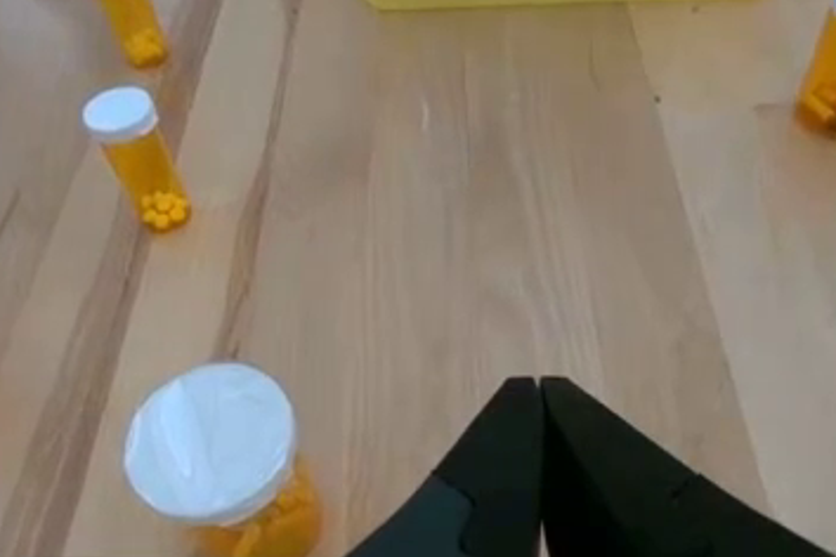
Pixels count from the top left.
wrist image vertical delta from the gripper axis to the round white cap seen at <116, 109> ... 0.4 inches up
wrist image vertical delta from the gripper axis to the small amber medicine bottle seen at <216, 475> ... 2.4 inches down
the round white cap seen at <116, 109> side relative to gripper (left/right) ... left
the small amber medicine bottle seen at <216, 475> distance to camera ... 7.7 inches
the small amber medicine bottle seen at <216, 475> horizontal side vs hand ... left
tool tip to the round white cap seen at <116, 109> along axis ... 8.0 inches
